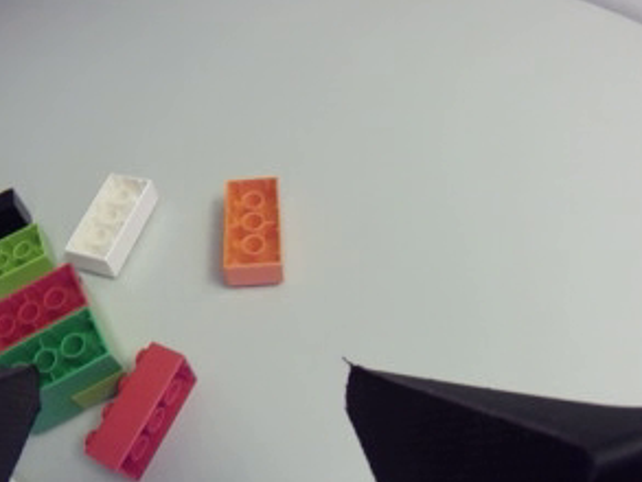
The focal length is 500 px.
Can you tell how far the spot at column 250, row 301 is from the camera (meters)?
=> 0.27m.
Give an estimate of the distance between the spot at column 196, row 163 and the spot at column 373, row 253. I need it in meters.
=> 0.14m.
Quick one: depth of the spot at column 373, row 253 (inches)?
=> 11in.
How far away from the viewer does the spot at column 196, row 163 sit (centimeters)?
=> 34cm.
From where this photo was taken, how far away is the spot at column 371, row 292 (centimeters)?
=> 28cm.
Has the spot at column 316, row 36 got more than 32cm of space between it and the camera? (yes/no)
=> Yes.
